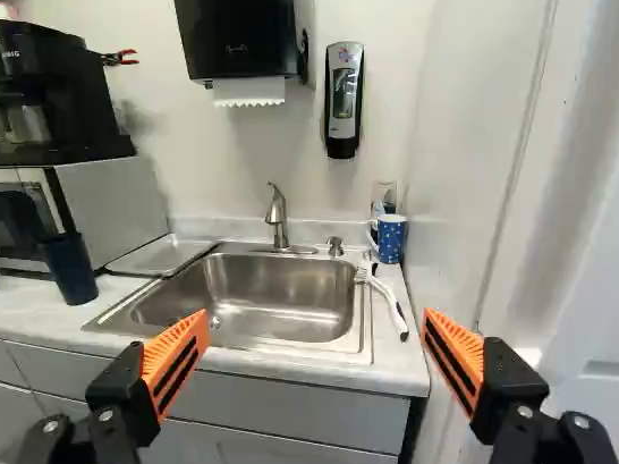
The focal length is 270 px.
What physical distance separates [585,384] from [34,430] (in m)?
0.386

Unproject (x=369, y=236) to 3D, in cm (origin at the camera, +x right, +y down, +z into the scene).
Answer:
(19.7, 1.6, 89.1)

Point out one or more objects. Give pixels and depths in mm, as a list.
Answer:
- sink (252, 296): 947 mm
- tray (161, 255): 922 mm
- counter (400, 357): 467 mm
- brush (387, 292): 643 mm
- dark tumbler (70, 269): 618 mm
- microwave (127, 204): 876 mm

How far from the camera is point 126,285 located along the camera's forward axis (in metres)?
0.737

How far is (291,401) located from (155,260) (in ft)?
2.164

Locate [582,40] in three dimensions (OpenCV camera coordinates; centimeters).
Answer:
(16.8, -11.8, 16.6)

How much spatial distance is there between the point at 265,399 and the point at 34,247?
773mm

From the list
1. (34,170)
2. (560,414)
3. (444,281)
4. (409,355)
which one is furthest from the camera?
(34,170)

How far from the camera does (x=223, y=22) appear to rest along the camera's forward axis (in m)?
0.660

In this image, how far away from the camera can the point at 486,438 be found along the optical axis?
0.345ft

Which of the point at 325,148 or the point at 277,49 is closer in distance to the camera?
the point at 277,49

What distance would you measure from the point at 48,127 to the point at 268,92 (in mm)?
646

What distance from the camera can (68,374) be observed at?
579 millimetres

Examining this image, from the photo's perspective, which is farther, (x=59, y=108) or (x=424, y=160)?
(x=59, y=108)

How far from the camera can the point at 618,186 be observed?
155mm

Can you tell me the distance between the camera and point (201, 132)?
97.9cm

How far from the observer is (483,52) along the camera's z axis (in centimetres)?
33.4

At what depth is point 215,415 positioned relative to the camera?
534 mm
